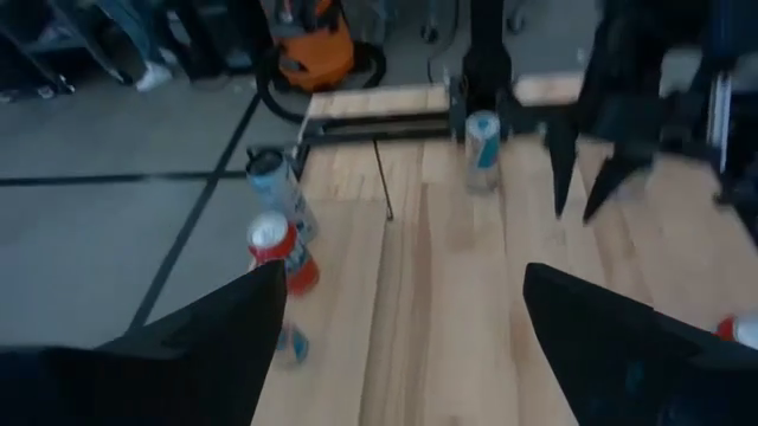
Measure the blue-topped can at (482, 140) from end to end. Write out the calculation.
True span: about 13.7 cm
Edge pixels: (482, 110), (482, 191)
Span in pixels = 191 - 110 = 81 px
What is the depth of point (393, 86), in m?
2.46
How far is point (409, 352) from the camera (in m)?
0.53
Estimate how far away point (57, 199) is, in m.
2.31
